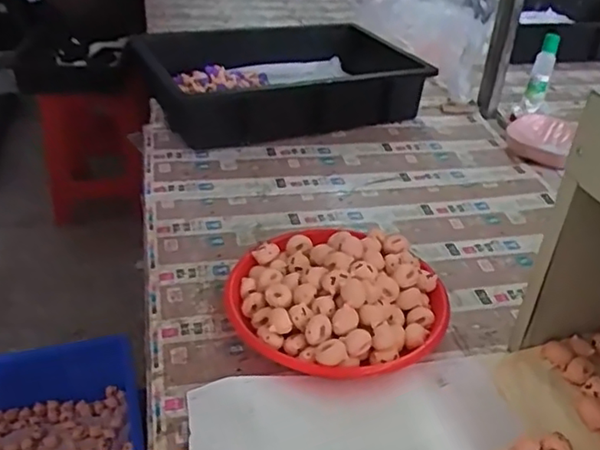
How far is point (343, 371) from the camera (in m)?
0.621
